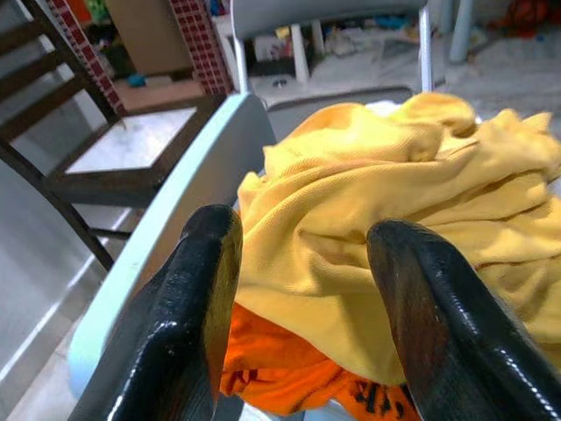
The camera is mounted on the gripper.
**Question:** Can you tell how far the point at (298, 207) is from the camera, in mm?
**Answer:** 146

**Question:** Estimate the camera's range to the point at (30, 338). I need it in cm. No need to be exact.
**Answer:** 96

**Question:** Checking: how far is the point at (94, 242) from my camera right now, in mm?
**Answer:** 1031

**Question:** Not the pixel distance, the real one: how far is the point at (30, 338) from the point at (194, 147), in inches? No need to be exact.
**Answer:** 37

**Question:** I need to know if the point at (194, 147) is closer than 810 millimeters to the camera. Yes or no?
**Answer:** yes

